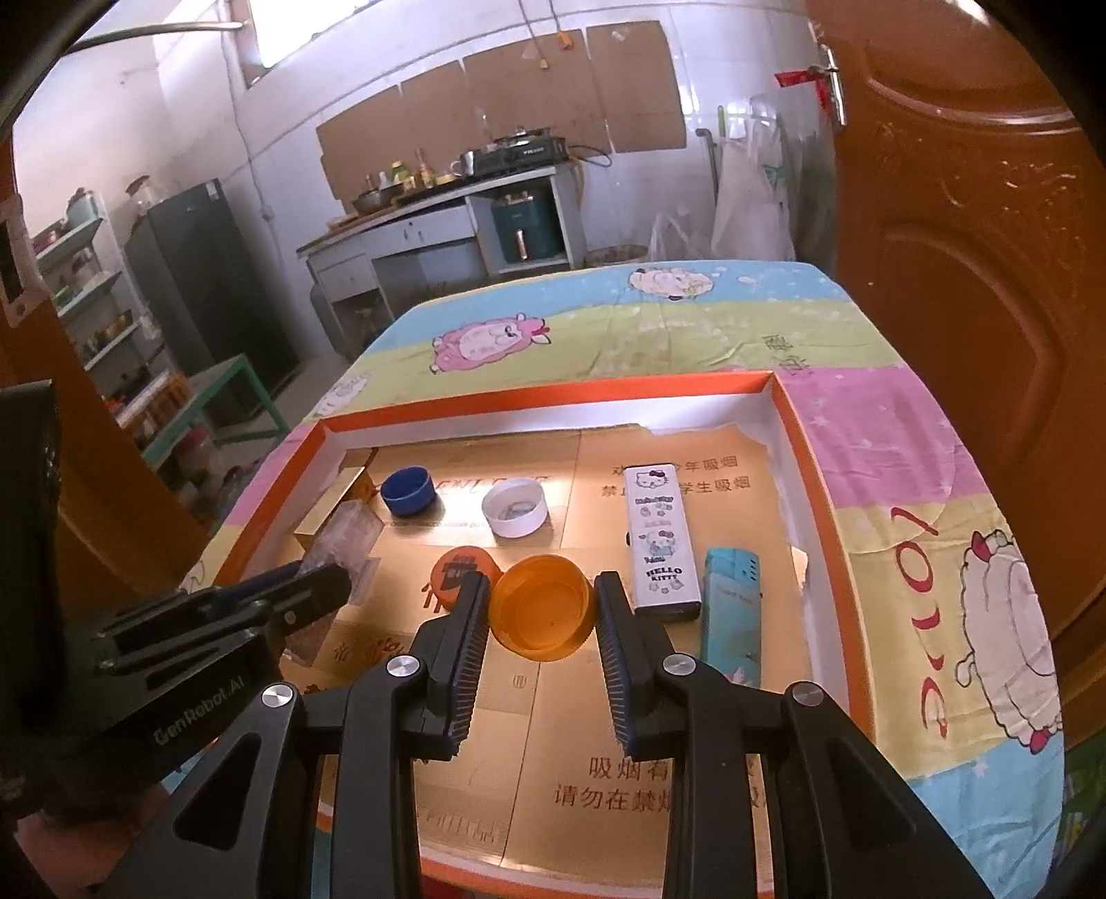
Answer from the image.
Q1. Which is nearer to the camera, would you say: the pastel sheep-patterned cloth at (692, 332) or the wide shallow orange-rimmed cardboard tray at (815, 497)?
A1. The nearer one is the wide shallow orange-rimmed cardboard tray.

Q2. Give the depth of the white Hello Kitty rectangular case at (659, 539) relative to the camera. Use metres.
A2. Its depth is about 0.165 metres.

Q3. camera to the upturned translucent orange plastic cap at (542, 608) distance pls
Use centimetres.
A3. That's 11.6 centimetres.

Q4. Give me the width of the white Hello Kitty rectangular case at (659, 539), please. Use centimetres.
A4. About 2.4 centimetres, judging by the image.

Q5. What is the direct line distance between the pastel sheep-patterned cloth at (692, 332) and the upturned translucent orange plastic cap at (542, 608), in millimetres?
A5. About 275 millimetres, straight-line.

